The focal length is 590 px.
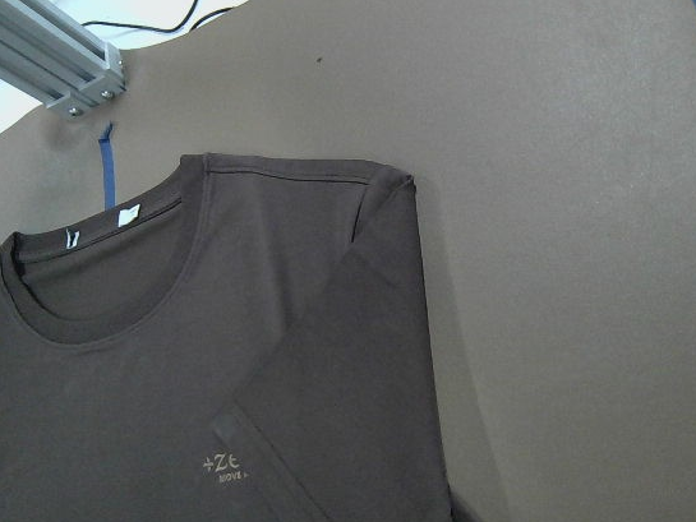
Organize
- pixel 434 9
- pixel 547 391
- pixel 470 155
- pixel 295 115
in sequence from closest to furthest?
pixel 547 391
pixel 470 155
pixel 434 9
pixel 295 115

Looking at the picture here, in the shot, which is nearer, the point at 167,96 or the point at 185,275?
the point at 185,275

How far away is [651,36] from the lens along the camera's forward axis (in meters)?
0.31

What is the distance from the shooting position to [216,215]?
0.40 meters

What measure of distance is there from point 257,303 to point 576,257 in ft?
0.62

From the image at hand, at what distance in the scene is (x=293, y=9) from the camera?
422 millimetres

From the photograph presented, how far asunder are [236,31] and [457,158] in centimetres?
20.7

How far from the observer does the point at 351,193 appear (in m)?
0.36

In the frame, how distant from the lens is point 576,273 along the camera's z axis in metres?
0.29

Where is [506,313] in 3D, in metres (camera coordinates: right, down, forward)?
(0.082, 0.027, 0.303)

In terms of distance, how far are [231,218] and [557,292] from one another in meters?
0.21

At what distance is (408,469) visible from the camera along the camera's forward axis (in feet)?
0.98

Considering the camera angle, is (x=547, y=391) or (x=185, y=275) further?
(x=185, y=275)

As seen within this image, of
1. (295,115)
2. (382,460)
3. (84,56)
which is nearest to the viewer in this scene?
(382,460)

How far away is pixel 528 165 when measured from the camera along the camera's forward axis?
0.32m

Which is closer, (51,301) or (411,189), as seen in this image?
(411,189)

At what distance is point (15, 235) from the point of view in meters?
0.48

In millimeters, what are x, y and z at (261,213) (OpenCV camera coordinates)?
(-56, -31, 385)

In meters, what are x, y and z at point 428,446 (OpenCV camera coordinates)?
(0.041, 0.095, 0.299)

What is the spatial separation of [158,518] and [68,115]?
0.31m

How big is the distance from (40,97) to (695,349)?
18.39 inches

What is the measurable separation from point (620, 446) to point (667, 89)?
0.591 ft

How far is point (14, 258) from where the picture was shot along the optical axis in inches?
18.56
